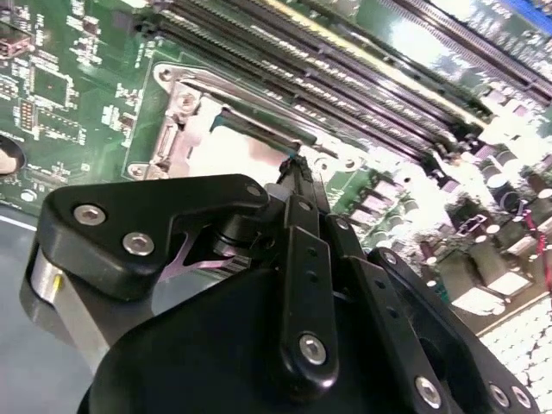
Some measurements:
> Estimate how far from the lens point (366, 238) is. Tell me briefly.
Its depth is about 204 mm.
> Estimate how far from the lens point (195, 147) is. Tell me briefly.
Its depth is about 161 mm.
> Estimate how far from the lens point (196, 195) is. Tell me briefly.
Its depth is about 99 mm.
